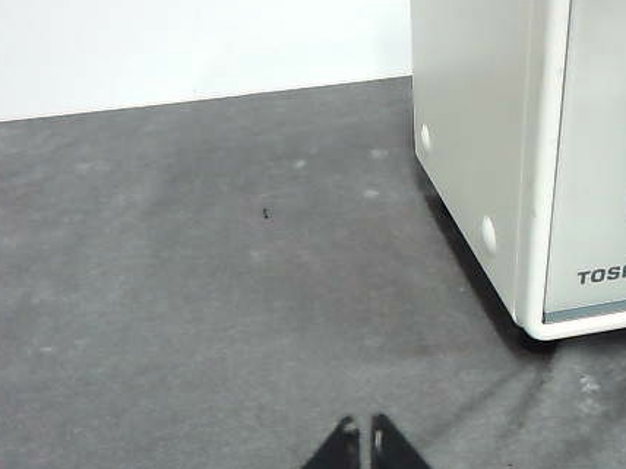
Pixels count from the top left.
Determine whether the surface at 277,44 is located at a distance greater than 0.3 m from the camera. Reply YES or NO. YES
Determine whether the surface at 315,433 is located at a distance greater than 0.2 m from the camera. Reply YES or NO. YES
Determine whether the surface at 531,278 is located at a distance greater than 0.1 m from the camera. Reply YES or NO. YES
Determine whether the surface at 146,328 is located at a distance greater than 0.22 m from the camera. Reply YES or NO. YES
Determine whether the surface at 487,43 is located at a distance greater than 0.11 m from the camera. Reply YES or NO. YES
